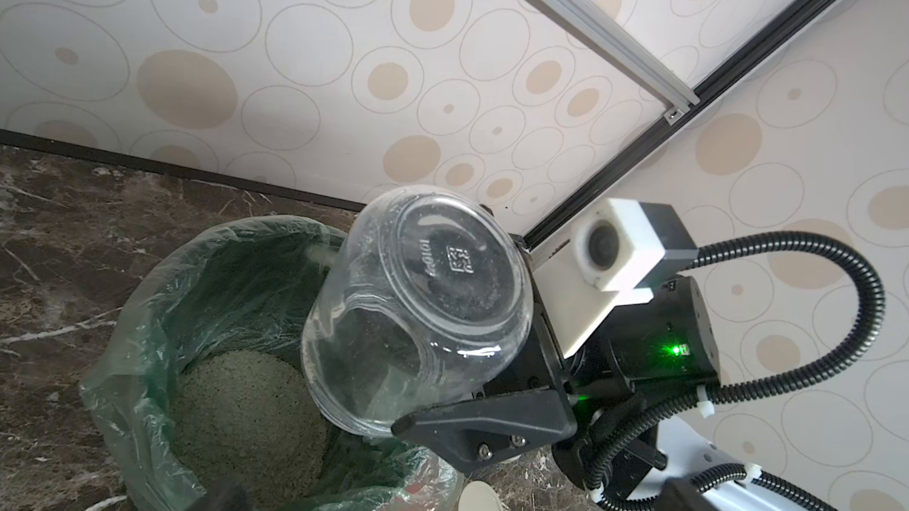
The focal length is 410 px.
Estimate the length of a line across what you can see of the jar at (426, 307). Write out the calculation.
True span ≈ 11.4 cm
Opposite edges: (358, 434), (480, 207)
Span in the image = sqrt((480 - 358)^2 + (434 - 207)^2) = 258 px
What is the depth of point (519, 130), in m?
0.745
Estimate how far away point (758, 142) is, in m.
0.722
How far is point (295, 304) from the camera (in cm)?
38.9
